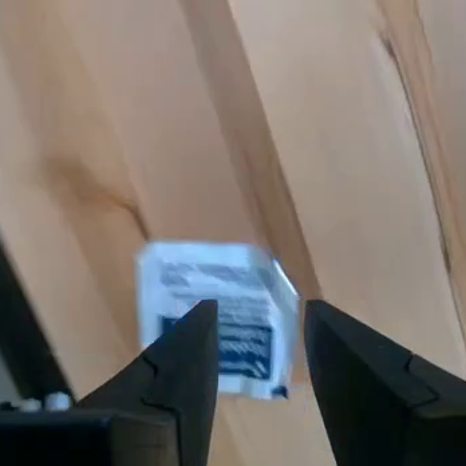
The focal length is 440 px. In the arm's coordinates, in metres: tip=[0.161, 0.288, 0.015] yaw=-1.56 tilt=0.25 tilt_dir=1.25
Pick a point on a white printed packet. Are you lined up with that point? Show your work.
White printed packet: pixel (193, 272)
Going straight down, the gripper lands at: (282, 272)
Error right in the image ≈ -0.029 m
Error up in the image ≈ -0.002 m
Image right, in the arm's axes = (cos(yaw), sin(yaw)) = (cos(-1.56), sin(-1.56)) = (0.011, -1.000)
Image up, in the arm's axes = (-sin(yaw), cos(yaw)) = (1.000, 0.011)
Move = error right × image right + error up × image up = -0.029 × (0.011, -1.000) + (-0.002) × (1.000, 0.011) = (-0.002, 0.029) m
Goal = tip + move = (0.161, 0.288) + (-0.002, 0.029) = (0.159, 0.317) m
Length of the move = √((-0.002)² + 0.029²) = 0.029 m
Lined up (within 0.02 m)? 0.029 ≥ 0.02, so no
